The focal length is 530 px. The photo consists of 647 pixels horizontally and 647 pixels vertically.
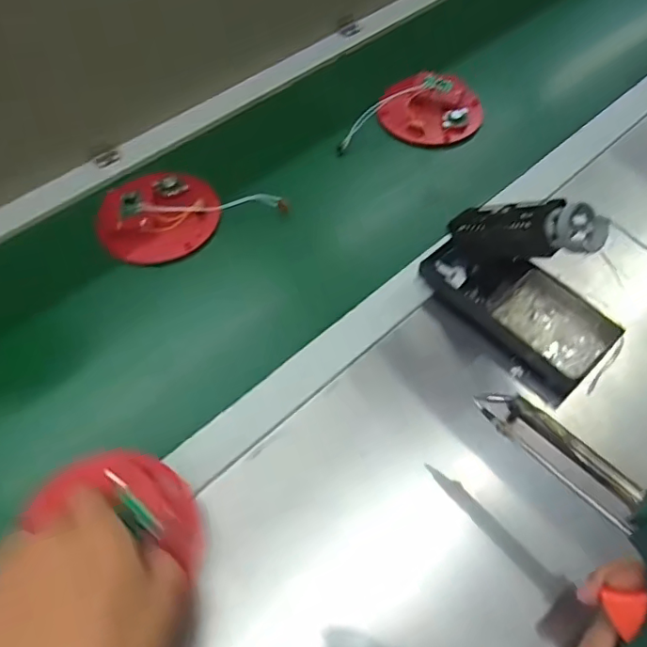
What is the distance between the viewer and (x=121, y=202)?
1.784 feet

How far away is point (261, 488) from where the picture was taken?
753 mm

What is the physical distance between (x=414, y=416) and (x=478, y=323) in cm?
26.7

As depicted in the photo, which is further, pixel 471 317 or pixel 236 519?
pixel 236 519

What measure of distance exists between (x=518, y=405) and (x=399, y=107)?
44.6cm

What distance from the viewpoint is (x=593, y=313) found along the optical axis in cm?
46.6

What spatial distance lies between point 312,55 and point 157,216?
368 millimetres

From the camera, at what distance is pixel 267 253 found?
24.42 inches

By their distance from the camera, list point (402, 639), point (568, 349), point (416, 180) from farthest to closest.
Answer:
point (402, 639)
point (416, 180)
point (568, 349)

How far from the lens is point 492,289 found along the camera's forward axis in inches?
19.10

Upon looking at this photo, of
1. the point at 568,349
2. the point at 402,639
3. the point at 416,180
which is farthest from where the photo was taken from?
the point at 402,639

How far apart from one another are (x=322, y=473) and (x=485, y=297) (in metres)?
0.384

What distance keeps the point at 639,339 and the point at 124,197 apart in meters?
0.517

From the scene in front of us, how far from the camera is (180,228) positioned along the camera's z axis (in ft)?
1.764

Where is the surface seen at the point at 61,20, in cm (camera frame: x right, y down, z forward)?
(-27.5, -31.8, 55.7)

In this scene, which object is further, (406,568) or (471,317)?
(406,568)

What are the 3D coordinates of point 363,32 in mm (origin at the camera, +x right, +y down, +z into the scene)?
(57, -414, 755)

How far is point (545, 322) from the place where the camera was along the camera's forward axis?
46.5cm

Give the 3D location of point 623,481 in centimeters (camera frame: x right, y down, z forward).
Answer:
(16.9, 8.9, 30.0)

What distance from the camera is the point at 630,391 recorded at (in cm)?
45.7

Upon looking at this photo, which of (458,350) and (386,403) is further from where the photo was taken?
(386,403)

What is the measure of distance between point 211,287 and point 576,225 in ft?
1.282

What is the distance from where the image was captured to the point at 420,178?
60.6cm
